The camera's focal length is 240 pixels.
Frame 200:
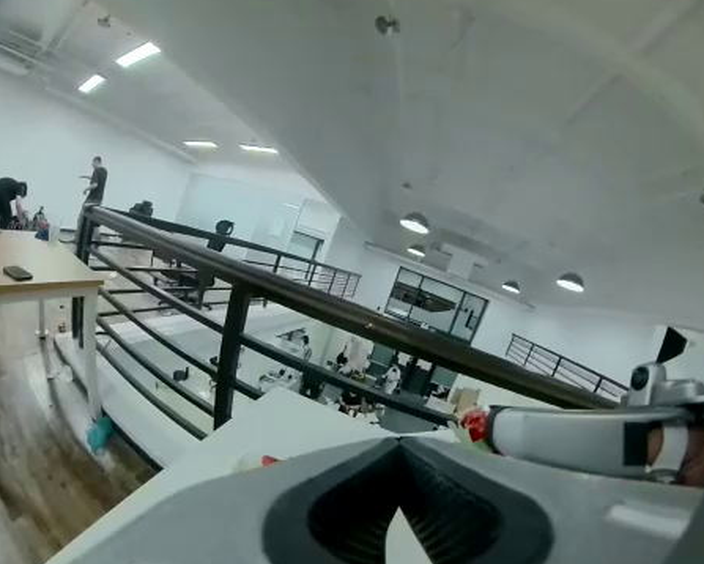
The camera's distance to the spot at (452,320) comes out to 7.38 metres.
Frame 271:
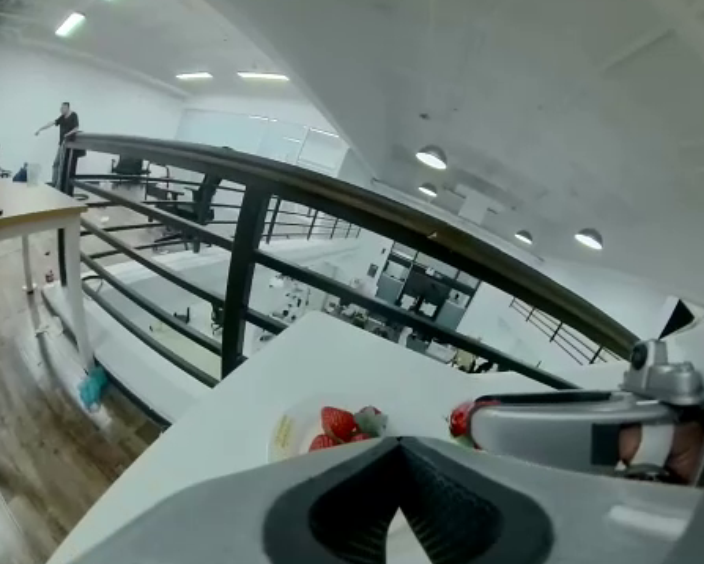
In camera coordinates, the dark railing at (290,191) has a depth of 0.55 metres.
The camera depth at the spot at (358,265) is 8.01 metres.
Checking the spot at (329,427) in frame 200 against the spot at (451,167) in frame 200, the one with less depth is the spot at (329,427) in frame 200.
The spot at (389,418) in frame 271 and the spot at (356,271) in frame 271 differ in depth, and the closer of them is the spot at (389,418) in frame 271.
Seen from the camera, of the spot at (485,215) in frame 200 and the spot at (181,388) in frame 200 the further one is the spot at (485,215) in frame 200.
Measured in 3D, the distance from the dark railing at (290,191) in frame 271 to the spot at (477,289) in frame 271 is 8.06 metres.
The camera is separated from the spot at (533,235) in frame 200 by 4.13 metres.
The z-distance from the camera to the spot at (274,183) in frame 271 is 0.56 metres.
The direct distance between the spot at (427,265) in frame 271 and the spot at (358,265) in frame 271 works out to 2.30 metres.
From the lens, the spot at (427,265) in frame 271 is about 7.66 metres away.
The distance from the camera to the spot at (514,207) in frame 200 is 3.80 metres.
